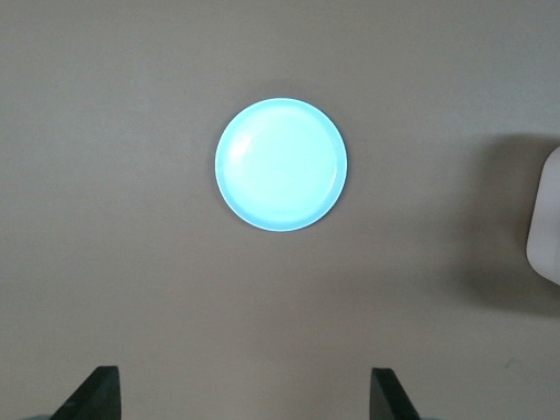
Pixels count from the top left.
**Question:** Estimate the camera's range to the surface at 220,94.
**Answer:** Roughly 616 millimeters from the viewpoint.

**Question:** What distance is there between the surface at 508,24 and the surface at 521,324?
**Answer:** Best guess: 430 millimeters.

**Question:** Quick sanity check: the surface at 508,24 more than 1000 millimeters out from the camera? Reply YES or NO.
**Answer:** NO

